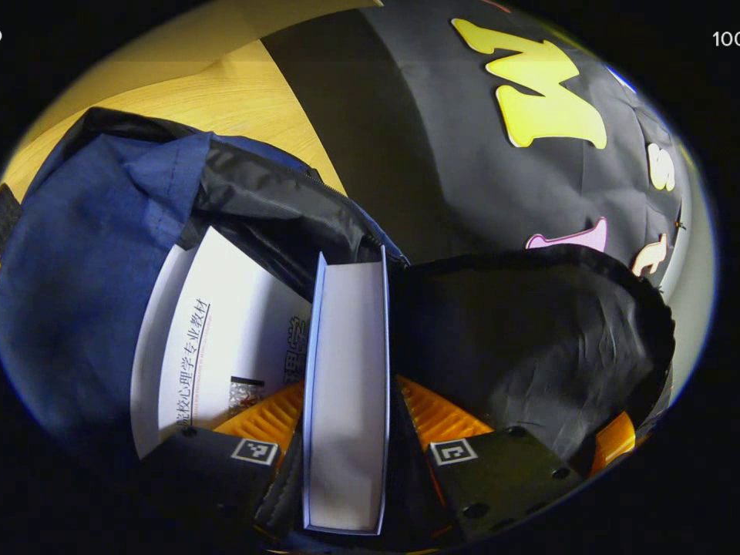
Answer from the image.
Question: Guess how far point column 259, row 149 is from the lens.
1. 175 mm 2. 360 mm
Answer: 1

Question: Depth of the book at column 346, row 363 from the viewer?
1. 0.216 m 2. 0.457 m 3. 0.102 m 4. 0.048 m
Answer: 3

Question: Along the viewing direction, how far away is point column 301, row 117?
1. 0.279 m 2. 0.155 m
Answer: 1

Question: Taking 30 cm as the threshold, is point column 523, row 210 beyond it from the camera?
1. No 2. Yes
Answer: 2

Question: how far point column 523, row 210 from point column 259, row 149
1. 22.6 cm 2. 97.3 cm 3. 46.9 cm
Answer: 3

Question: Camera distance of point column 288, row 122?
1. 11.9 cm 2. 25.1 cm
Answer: 2

